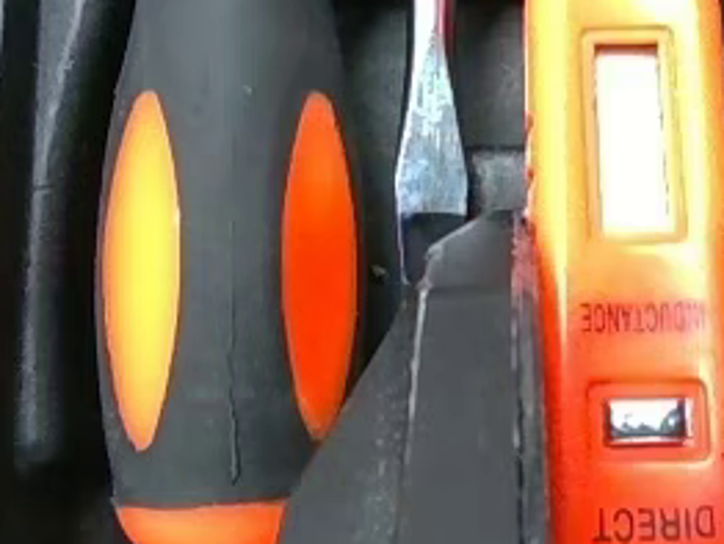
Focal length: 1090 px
[request] Work out which of the point at (686, 56) and the point at (446, 459) is closer to the camera.
[reply] The point at (446, 459).
[request] The point at (603, 479) further away than the point at (324, 415)?
[reply] No.
[request] The point at (26, 73) — depth (centimetres)? A rough figure will do.
[reply] 12cm.
[request] What depth does the camera see the point at (192, 349) at (centimetres)? A rough figure will do.
[reply] 11cm.
[request] Along the viewing direction, how far away is the point at (531, 12) (centimetres)? A rough figure will do.
[reply] 10cm.
[request] Estimate, in the real 3D scene, the distance from the point at (686, 56) to the point at (26, 73). Give it in centimetres. A rough figure will do.
[reply] 7cm.
